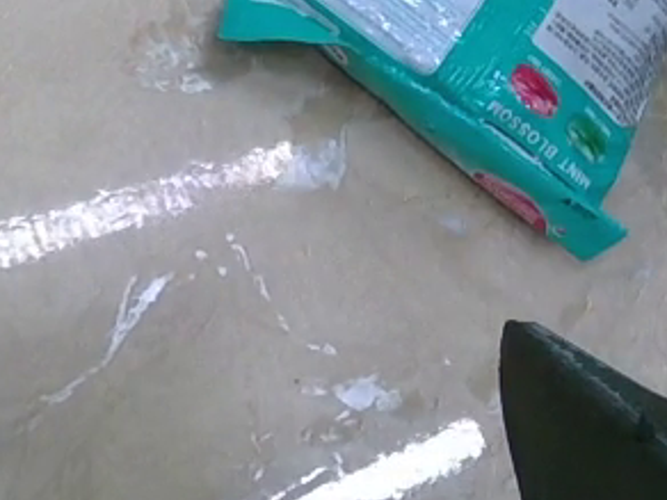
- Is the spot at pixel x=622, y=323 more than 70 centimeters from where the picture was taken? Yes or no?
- no
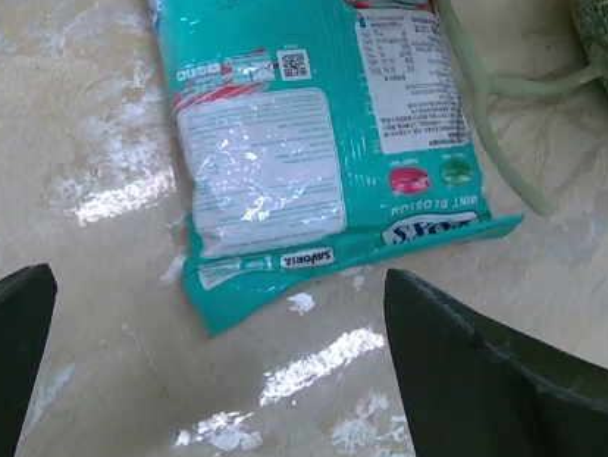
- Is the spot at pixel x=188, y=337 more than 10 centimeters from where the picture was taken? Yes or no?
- yes
